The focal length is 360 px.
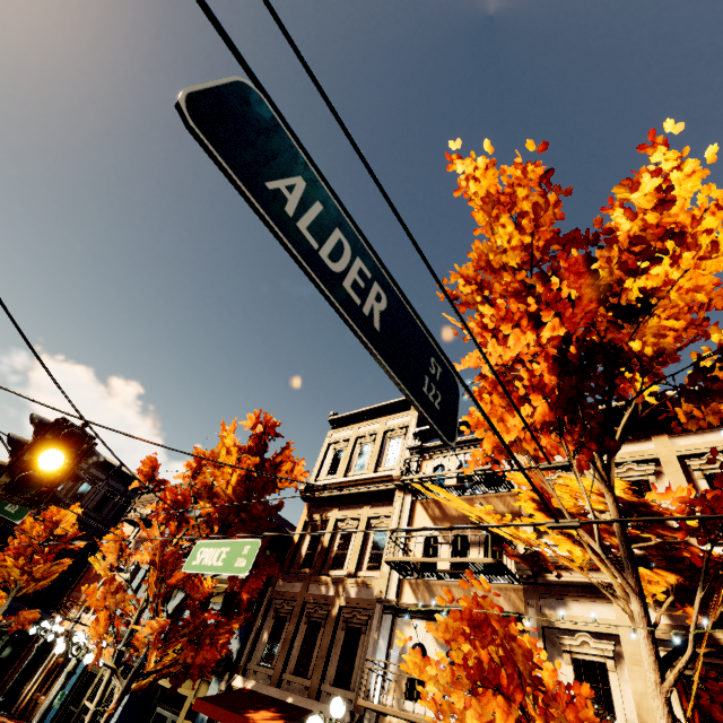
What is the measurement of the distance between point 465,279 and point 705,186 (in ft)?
10.6

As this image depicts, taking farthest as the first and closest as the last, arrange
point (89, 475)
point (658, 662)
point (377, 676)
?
1. point (89, 475)
2. point (377, 676)
3. point (658, 662)

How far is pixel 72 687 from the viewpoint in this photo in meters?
15.8

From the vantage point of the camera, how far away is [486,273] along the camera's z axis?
20.4 ft

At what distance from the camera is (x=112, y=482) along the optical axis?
97.2 ft

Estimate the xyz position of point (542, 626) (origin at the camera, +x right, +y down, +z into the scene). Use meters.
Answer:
(3.94, 5.75, 7.85)

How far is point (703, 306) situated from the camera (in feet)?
15.4

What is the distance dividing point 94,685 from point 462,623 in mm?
19852

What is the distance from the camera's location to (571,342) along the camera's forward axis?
5250 millimetres

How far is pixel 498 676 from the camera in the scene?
3734mm

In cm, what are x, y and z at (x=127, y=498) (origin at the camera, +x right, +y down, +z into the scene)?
(-1958, 1147, 3020)

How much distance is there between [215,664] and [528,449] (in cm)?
1187

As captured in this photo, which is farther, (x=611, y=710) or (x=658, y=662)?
(x=611, y=710)

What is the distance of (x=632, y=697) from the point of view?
649 centimetres

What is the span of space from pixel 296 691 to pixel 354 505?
5689 millimetres

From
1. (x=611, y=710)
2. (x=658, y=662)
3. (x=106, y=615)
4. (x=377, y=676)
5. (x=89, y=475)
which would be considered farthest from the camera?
(x=89, y=475)

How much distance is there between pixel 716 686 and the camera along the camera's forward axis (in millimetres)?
5305

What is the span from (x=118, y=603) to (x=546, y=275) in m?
13.8

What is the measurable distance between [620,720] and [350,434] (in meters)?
12.3

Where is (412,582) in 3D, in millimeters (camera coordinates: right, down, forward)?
(1503, 6458, 10570)

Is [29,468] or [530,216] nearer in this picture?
[29,468]

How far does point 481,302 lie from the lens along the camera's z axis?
260 inches

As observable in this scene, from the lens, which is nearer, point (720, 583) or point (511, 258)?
point (720, 583)
